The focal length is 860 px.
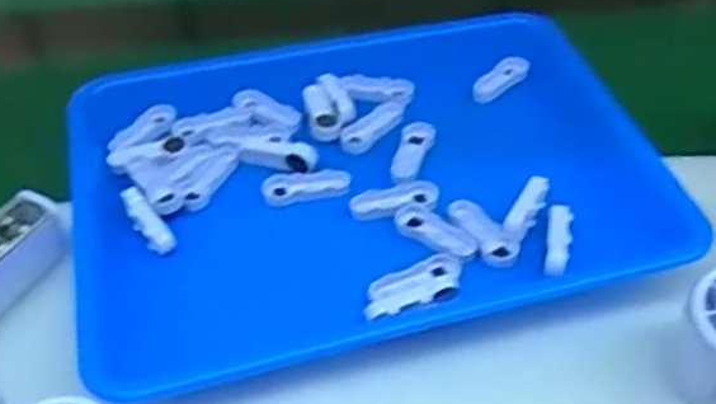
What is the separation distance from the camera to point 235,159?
0.540m

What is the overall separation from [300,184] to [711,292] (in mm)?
238

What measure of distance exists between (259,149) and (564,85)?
0.212 metres

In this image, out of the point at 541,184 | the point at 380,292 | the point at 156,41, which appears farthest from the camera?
the point at 156,41

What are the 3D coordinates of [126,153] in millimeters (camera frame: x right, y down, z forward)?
(-144, -30, 535)

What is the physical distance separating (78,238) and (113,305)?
0.175ft

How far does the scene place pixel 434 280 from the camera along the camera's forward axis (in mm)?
460

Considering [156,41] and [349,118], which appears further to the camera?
[156,41]

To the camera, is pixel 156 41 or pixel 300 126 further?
pixel 156 41

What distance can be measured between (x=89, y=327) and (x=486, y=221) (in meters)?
0.224

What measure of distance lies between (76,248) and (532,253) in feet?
0.833

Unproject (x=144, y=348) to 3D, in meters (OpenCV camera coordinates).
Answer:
(-0.109, 0.075, 0.437)

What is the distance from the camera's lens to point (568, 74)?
590mm

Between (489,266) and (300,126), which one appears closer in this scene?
(489,266)

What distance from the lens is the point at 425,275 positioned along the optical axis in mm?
467

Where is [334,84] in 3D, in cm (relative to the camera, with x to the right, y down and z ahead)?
(-1.6, -8.0, 58.5)

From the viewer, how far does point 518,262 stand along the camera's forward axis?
0.475m

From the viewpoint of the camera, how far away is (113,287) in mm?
461

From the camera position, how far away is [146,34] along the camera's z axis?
94.8cm

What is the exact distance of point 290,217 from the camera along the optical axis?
20.09 inches

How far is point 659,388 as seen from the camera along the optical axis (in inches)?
16.59

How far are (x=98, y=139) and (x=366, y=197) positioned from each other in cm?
17.6

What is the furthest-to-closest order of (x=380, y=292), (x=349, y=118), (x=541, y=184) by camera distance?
(x=349, y=118), (x=541, y=184), (x=380, y=292)
